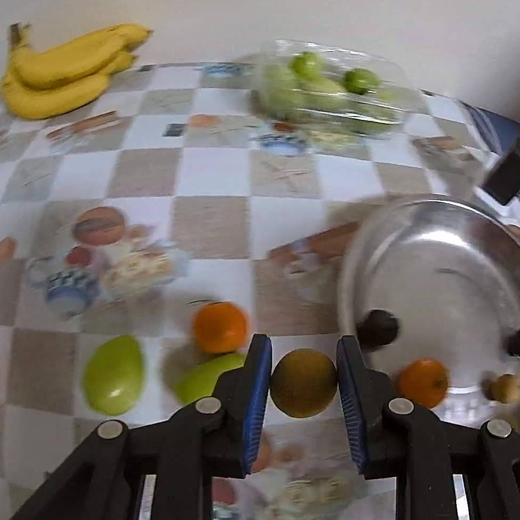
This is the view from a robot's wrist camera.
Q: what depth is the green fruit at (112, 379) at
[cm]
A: 15.7
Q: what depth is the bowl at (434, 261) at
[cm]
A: 28.3
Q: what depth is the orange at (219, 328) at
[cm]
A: 18.8
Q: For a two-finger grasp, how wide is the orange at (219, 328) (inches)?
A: 1.4
